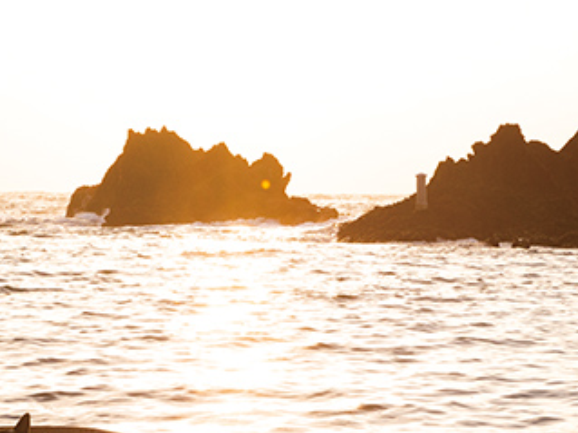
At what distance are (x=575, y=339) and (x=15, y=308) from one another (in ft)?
51.6

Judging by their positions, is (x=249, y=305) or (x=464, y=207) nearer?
(x=249, y=305)

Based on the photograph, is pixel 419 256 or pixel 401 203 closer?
pixel 419 256

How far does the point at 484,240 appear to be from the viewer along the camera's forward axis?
5980cm

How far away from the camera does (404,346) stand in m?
24.9

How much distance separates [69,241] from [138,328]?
157 ft

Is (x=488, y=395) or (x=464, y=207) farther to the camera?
(x=464, y=207)

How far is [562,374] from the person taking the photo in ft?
68.3

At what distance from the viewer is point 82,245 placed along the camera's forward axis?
71.2 metres

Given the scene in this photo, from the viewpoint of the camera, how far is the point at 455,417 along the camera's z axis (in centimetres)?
1668

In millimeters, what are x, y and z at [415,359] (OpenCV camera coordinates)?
(2536, 2865, 22940)

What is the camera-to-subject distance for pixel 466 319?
98.6ft

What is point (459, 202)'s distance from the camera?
6101 centimetres

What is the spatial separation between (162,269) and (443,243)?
57.6 feet

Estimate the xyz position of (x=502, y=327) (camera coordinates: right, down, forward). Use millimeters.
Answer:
(5299, 2742, 28454)

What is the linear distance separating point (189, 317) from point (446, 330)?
7.32 m

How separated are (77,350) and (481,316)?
11720 millimetres

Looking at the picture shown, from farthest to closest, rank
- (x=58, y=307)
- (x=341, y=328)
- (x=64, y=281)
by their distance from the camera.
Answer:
(x=64, y=281), (x=58, y=307), (x=341, y=328)

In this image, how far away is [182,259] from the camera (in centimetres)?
5764

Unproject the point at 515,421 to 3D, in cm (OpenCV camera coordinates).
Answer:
(324, 293, 1638)

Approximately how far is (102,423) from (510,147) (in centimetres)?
4704

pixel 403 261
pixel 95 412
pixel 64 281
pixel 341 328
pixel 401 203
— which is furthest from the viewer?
pixel 401 203

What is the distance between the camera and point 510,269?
4704 cm
